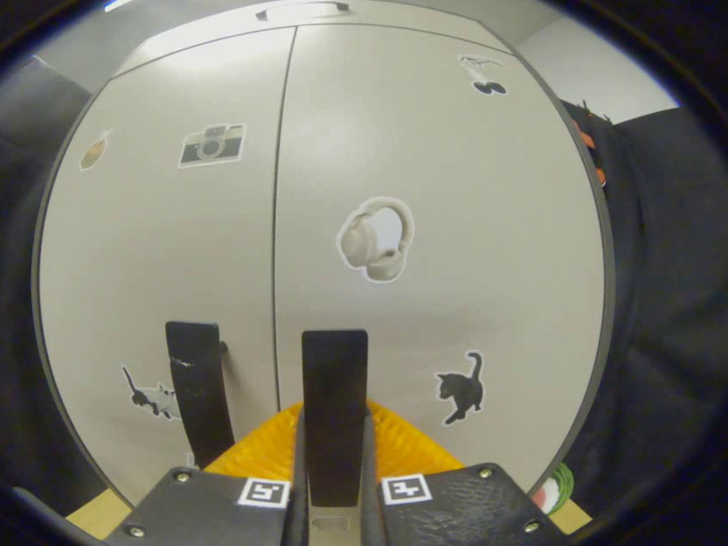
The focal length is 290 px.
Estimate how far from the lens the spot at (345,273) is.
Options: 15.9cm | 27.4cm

15.9cm

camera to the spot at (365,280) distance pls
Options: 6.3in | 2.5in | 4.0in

6.3in

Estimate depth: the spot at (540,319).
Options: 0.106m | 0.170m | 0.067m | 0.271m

0.170m

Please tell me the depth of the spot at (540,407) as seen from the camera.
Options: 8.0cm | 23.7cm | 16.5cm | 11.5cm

16.5cm

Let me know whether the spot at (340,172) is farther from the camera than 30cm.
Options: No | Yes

No

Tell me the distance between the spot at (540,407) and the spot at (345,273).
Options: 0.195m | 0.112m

0.195m

